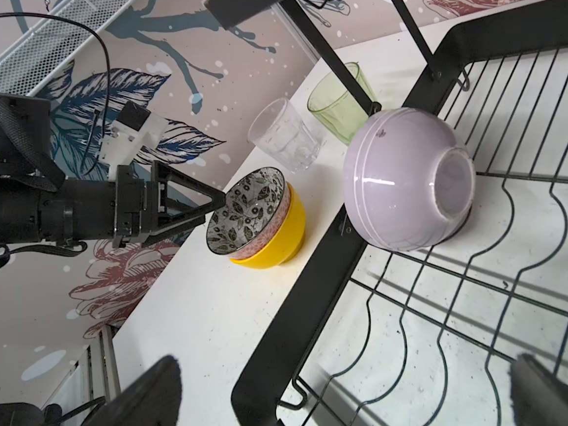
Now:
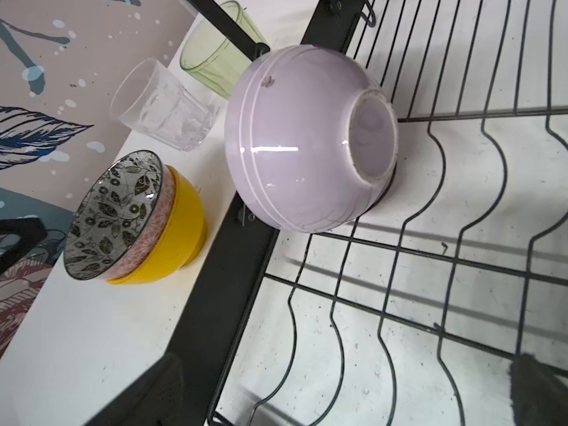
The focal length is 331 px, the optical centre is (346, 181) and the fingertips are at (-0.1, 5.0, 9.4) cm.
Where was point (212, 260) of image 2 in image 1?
[316, 257]
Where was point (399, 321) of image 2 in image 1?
[457, 338]
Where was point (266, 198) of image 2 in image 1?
[366, 216]
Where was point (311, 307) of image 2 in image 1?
[383, 314]
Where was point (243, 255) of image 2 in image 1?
[336, 260]
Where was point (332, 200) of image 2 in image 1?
[415, 226]
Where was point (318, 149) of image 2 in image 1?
[409, 186]
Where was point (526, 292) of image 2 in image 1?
out of view
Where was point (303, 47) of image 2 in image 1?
[407, 110]
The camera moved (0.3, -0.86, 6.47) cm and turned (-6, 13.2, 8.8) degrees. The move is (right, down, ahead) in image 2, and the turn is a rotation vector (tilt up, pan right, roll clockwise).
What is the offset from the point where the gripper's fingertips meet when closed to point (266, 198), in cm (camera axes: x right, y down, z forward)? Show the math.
Same point in image 1: (366, 216)
Lens distortion: small
With the camera's turn undone = (366, 216) rotated by (6, -13.2, -8.8) degrees = (292, 184)
Disparity in x = 292 - 266 = 26 px
Pixels from centre = 292 - 346 = -54 px
Depth = (focal length * move right - pixels from centre * move ahead) / disparity = (331 * 0.3 - (-54) * 6.47) / 26 = (99.3 - (-349.38)) / 26 = 448.68 / 26 = 17.3 cm
Right of the camera = (x - centre x) * depth / focal length = (266 - 346) * 17.3 / 331 = -4.2 cm
Down from the camera = (y - centre y) * depth / focal length = (198 - 181) * 17.3 / 331 = 0.9 cm
Offset = (right, down, depth) - fingertips = (-4.2, 0.9, 17.3) - (-0.1, 5.0, 9.4) = (-4.1, -4.1, 7.9) cm
If I closed now, would that point be between the fingertips? no
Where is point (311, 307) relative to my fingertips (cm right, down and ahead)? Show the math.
Same point in image 1: (383, 314)
Lens distortion: small, but non-square pixels can throw off triangulation
Depth by eye: about 23.9 cm
Right of the camera: about -2.5 cm
Down from the camera: about 8.5 cm
Offset = (right, down, depth) - fingertips = (-2.5, 8.5, 23.9) - (-0.1, 5.0, 9.4) = (-2.4, 3.5, 14.5) cm
If I closed now, would that point be between the fingertips? no
